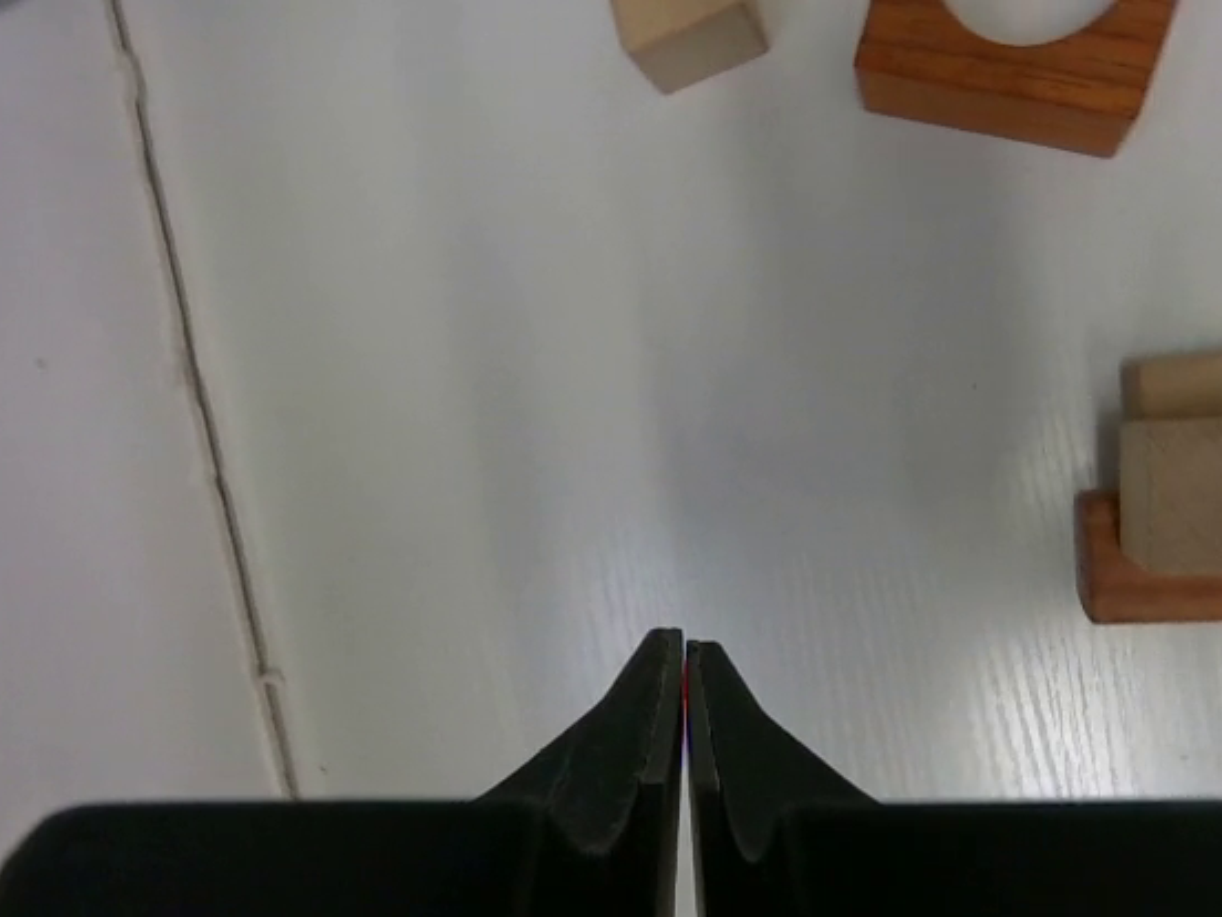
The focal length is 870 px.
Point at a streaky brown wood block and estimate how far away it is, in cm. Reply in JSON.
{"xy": [682, 43], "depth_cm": 20.2}
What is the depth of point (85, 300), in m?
0.28
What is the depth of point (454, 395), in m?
0.25
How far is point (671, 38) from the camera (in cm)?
19.9
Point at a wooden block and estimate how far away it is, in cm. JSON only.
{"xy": [1070, 94], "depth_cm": 17.6}
